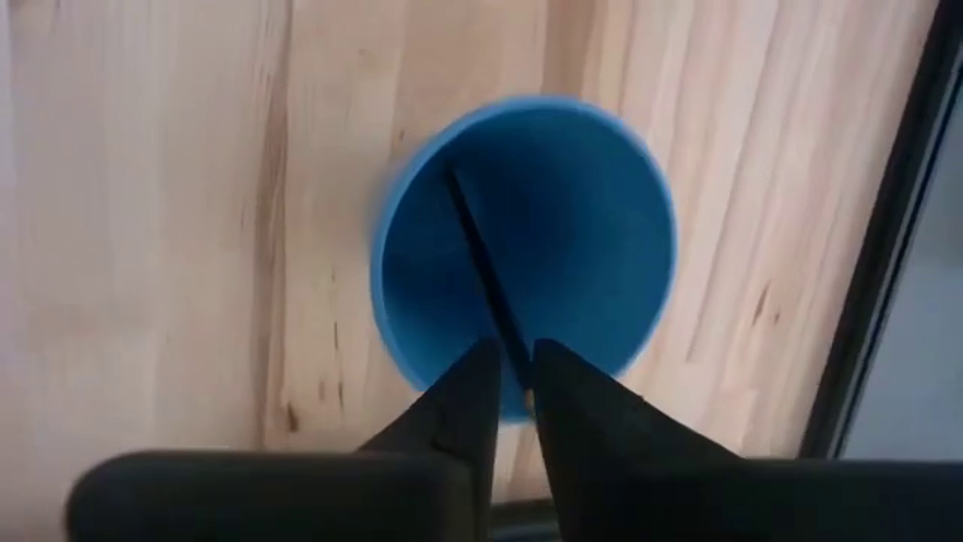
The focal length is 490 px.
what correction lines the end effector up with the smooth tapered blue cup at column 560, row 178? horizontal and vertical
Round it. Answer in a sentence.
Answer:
Before approaching the smooth tapered blue cup, the arm must first move 2 centimeters right and 3 centimeters up.
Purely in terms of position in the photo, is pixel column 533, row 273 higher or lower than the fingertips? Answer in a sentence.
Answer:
Pixel column 533, row 273 is higher in the photo.
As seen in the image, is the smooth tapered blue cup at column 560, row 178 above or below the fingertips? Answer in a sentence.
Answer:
The smooth tapered blue cup at column 560, row 178 appears above the fingertips in the image.
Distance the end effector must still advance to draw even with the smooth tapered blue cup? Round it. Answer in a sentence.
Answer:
Measured along the approach axis, the fingertips are short of the smooth tapered blue cup by 7 centimeters.
